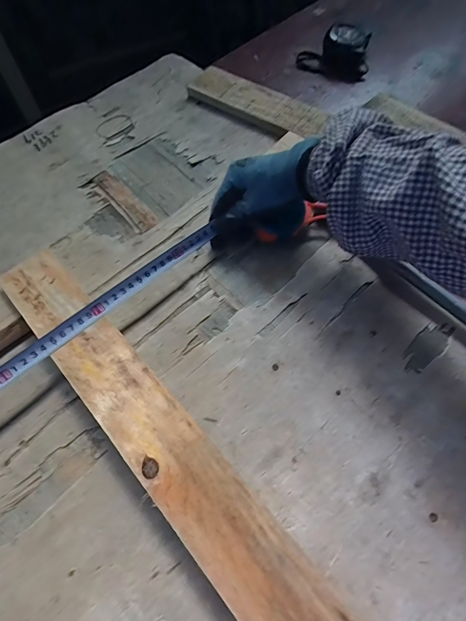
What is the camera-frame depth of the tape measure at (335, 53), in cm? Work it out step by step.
Edge pixels: (295, 58), (366, 57)
Actual size parallel to the image plane ≈ 11.2 cm
Size in the image = √((366 - 295)² + (58 - 57)²) = 71 px
Focal length ≈ 370 px
Depth = focal length × actual size / size in the image = 370 × 11.2 / 71 = 58.4 cm
